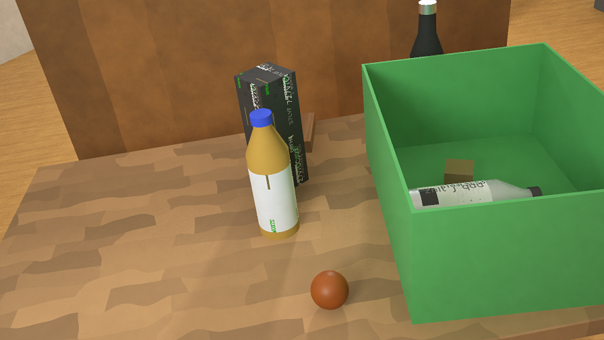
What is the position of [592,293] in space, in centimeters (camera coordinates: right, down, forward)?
(34.0, 14.4, 64.0)

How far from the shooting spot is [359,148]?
1004mm

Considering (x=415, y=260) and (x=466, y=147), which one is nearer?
(x=415, y=260)

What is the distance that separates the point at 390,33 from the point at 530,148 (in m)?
0.49

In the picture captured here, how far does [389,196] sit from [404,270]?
0.11m

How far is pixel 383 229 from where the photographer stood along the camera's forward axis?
0.81 meters

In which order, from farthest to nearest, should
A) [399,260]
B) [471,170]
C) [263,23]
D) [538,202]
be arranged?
[263,23] → [471,170] → [399,260] → [538,202]

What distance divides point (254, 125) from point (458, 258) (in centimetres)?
31.1

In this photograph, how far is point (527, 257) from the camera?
605 millimetres

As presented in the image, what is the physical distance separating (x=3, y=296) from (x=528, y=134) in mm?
887

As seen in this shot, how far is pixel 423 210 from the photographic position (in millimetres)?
567

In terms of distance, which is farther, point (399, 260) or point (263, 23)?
point (263, 23)

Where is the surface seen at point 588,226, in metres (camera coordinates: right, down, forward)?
(0.306, 0.060, 0.584)

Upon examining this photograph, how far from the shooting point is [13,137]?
8.629ft

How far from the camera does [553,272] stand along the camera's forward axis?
2.031ft

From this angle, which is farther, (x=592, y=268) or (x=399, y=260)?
(x=399, y=260)

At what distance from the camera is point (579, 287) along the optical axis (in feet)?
2.08

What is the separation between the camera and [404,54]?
132.1cm

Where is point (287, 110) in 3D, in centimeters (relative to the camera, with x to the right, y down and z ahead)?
(-2.2, -9.1, 84.8)

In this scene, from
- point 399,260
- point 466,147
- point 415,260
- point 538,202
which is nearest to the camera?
point 538,202

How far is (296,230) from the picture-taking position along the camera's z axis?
823mm

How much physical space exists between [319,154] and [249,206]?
0.18m

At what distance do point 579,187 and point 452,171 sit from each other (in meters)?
0.19
